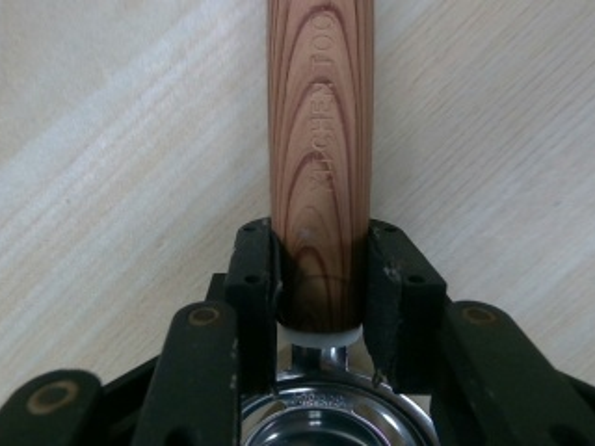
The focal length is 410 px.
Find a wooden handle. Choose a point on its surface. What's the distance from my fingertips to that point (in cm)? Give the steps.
Where the fingertips would meet: at (319, 250), depth ≈ 11.4 cm
Wooden handle: at (318, 30), depth ≈ 7.9 cm
Ahead = object depth - fingertip depth = 7.9 - 11.4 = -3.5 cm
Right of the fingertips ≈ -0.3 cm
Down from the fingertips ≈ -4.5 cm
Straight-line distance = √(ahead² + right² + down²) = √((-3.5)² + (-0.3)² + (-4.5)²) = 5.7 cm
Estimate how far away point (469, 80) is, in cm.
10.9
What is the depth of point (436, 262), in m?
0.118
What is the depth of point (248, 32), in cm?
10.5
